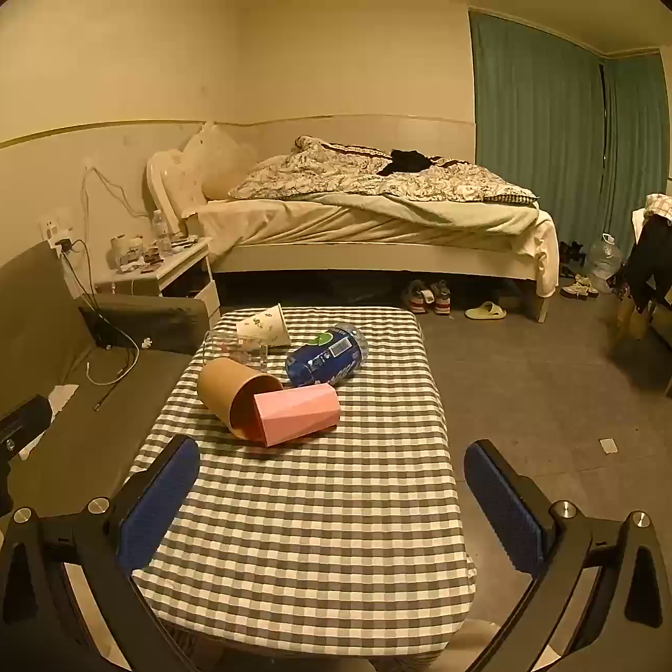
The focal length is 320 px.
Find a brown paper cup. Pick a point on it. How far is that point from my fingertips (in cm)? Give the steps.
Where the fingertips would meet: at (335, 434), depth: about 12.9 cm
Brown paper cup: at (228, 386), depth: about 34.9 cm
Forward = object depth - fingertip depth = 34.9 - 12.9 = 22.0 cm
Right of the fingertips: about -12.0 cm
Down from the fingertips: about 0.9 cm
Straight-line distance = sqrt(forward^2 + right^2 + down^2) = sqrt(22.0^2 + (-12.0)^2 + 0.9^2) = 25.1 cm
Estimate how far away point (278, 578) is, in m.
0.236
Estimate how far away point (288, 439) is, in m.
0.353
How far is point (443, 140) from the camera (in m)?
2.287
